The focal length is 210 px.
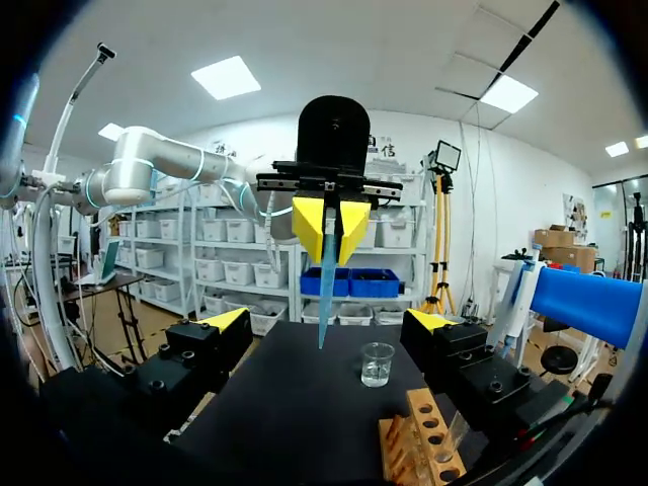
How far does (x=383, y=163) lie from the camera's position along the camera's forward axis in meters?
2.30

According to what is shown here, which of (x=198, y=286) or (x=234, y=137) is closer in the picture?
(x=198, y=286)

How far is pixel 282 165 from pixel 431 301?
1745mm

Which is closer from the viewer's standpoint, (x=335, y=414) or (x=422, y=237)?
(x=335, y=414)

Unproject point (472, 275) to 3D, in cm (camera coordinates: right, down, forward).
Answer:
(177.4, 48.0, 217.3)

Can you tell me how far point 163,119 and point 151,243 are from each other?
6.124ft

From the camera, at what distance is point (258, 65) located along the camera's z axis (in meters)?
1.47

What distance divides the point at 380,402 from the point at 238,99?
2853 millimetres

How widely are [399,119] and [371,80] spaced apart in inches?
28.50

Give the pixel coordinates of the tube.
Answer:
(324, 278)

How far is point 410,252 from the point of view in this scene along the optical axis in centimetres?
171.1

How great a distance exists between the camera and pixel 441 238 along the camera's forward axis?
2166mm

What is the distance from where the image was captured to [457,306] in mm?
2183

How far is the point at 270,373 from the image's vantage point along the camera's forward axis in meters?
0.40

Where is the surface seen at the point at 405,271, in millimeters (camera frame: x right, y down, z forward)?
(864, 391, 2270)

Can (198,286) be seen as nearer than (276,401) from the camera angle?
No

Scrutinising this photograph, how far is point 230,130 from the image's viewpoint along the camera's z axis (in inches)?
98.87

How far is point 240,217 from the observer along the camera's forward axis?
2366mm
